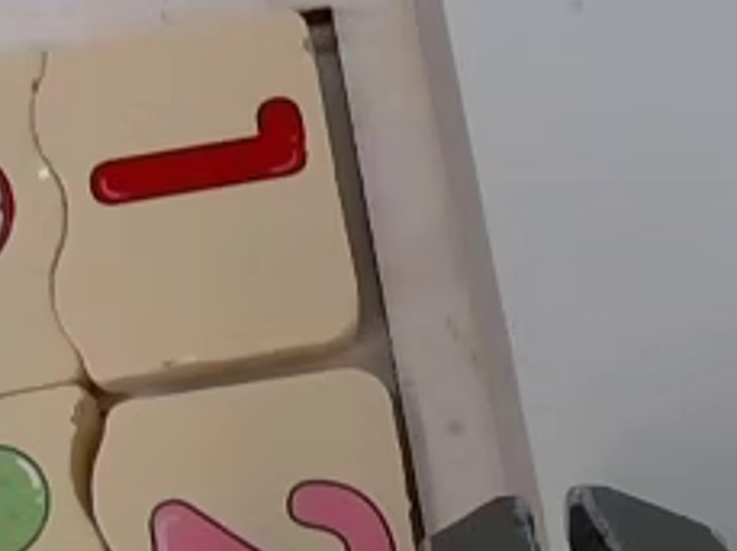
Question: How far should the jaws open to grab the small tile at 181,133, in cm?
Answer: About 2.5 cm across.

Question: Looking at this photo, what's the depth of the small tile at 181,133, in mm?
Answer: The small tile at 181,133 sits about 119 mm away.

